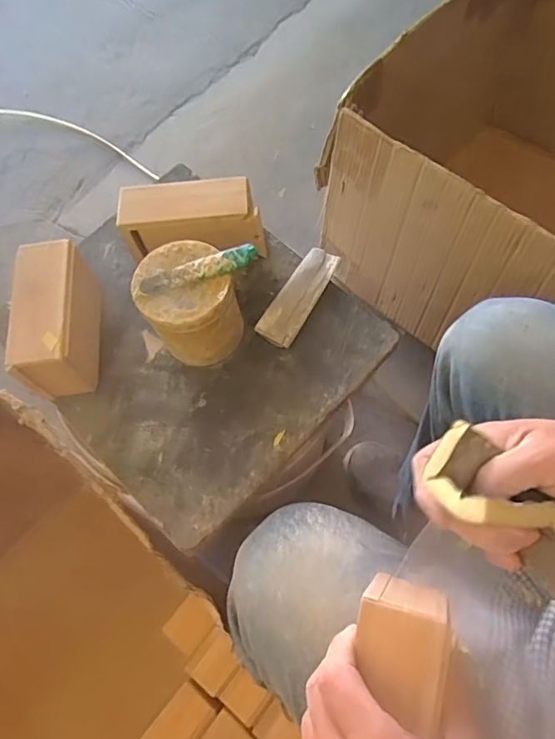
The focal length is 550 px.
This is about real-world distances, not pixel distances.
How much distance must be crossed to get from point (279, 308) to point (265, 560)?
0.238 metres

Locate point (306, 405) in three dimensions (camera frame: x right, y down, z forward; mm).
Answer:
(28, 32, 506)

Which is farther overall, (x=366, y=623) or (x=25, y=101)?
(x=25, y=101)

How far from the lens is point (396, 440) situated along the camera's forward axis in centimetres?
85.2

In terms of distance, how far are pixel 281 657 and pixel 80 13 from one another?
151.3 cm

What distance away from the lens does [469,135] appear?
97.1 cm

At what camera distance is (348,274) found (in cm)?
81.8

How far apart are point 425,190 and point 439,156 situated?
0.458 m

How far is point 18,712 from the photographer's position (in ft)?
2.644

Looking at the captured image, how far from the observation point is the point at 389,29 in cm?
120.0

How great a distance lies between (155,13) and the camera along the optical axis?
1.334 meters

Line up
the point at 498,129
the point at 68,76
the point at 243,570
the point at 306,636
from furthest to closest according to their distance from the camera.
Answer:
the point at 68,76 > the point at 498,129 > the point at 243,570 > the point at 306,636

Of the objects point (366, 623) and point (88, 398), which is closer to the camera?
point (366, 623)

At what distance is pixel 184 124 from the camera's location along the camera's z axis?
1.159 meters

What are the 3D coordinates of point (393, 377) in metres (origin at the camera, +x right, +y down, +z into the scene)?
(0.189, 0.011, 0.871)

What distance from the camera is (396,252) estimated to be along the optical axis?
0.718 m

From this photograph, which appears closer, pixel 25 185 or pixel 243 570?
pixel 243 570

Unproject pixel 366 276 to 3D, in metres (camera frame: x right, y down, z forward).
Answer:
(0.133, -0.138, 0.785)

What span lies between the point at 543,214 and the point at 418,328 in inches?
18.38

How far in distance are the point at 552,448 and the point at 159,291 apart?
318mm

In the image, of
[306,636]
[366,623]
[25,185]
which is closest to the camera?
[366,623]

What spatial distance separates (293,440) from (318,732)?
24.6cm

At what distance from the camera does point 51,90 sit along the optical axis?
48.70 inches
